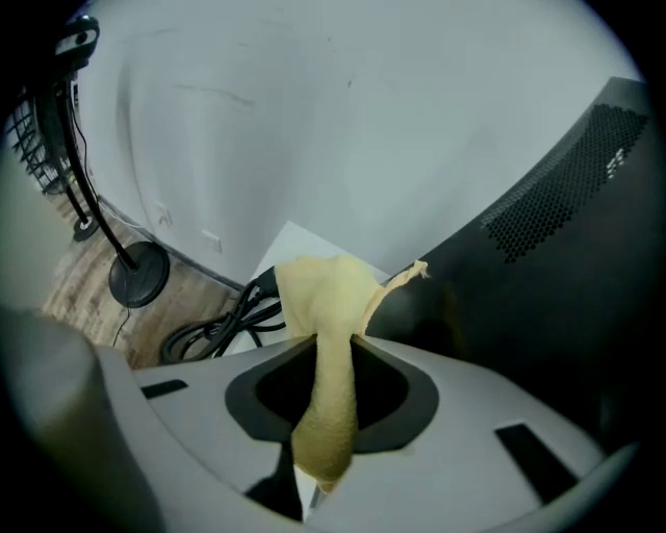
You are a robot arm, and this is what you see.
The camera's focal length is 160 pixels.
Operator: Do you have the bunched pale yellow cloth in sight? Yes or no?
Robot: Yes
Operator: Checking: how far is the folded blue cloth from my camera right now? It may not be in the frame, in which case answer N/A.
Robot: N/A
